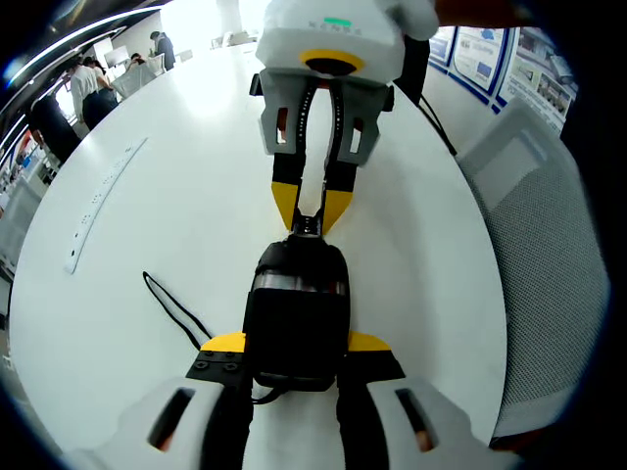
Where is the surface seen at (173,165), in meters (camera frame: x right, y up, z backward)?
(-0.187, 0.101, -0.242)

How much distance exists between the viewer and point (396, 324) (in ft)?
0.45

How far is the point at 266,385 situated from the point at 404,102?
48.9 centimetres

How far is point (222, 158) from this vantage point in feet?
0.78

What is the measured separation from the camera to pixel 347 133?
0.13m

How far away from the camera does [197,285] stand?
157 millimetres

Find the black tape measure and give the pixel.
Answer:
[296,313]

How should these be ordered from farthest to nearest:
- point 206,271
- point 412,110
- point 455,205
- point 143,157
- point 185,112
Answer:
point 185,112 > point 412,110 > point 143,157 > point 455,205 > point 206,271

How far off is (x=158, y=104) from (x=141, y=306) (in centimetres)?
67.2

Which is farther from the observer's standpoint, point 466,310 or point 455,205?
point 455,205

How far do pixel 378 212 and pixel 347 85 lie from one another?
0.12 meters

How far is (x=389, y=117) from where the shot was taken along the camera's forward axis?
0.28 m

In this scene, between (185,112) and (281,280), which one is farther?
(185,112)

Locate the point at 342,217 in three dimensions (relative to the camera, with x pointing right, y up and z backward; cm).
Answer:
(3.6, 1.6, -18.5)

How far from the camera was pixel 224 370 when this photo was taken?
0.218ft

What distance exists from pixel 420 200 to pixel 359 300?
0.13 meters

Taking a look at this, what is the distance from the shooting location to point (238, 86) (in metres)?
0.39

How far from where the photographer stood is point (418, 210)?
18.7 cm
